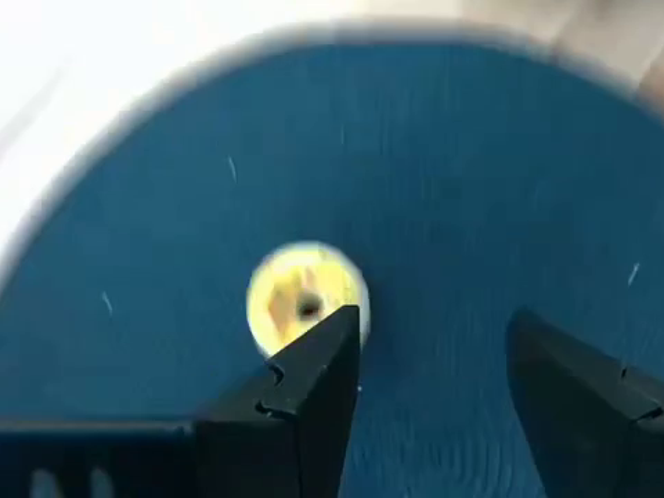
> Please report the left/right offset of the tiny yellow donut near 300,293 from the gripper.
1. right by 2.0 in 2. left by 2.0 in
2
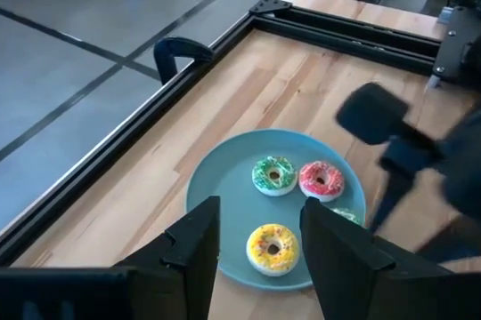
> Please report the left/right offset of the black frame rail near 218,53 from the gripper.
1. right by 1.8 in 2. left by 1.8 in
2
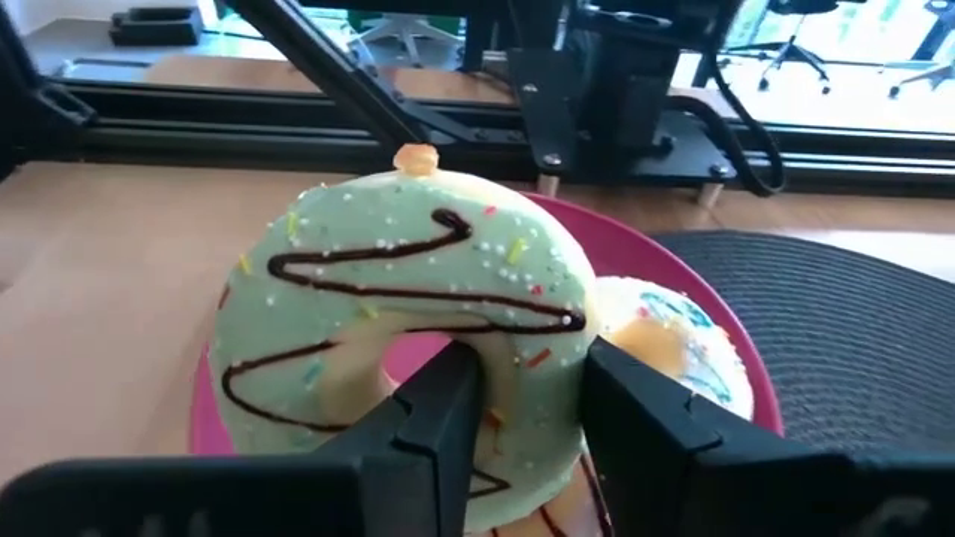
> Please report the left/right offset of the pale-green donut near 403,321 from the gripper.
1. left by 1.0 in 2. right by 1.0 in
1
